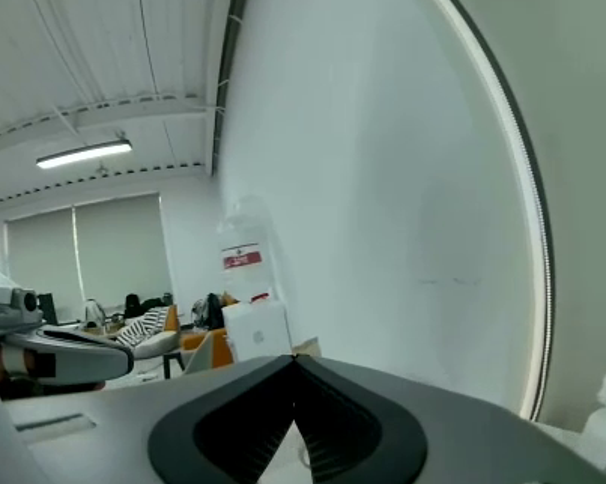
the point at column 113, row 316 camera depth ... 112.8 inches
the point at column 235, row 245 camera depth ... 43.6 inches
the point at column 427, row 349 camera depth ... 13.7 inches
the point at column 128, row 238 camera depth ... 134.2 inches
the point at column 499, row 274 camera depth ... 9.2 inches
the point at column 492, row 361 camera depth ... 9.4 inches
